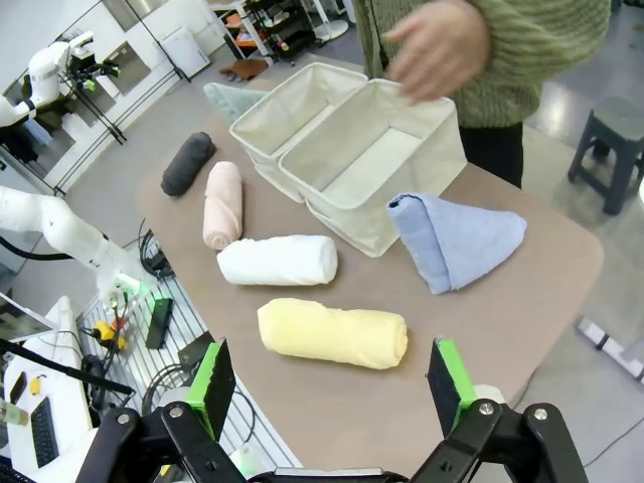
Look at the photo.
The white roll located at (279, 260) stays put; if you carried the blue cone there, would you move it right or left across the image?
Left
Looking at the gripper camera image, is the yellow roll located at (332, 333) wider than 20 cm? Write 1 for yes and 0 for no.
0
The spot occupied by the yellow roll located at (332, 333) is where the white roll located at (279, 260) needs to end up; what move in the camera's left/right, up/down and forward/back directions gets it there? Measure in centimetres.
8.9 cm right / 10.3 cm down / 11.0 cm back
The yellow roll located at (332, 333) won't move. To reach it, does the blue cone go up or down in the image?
Down
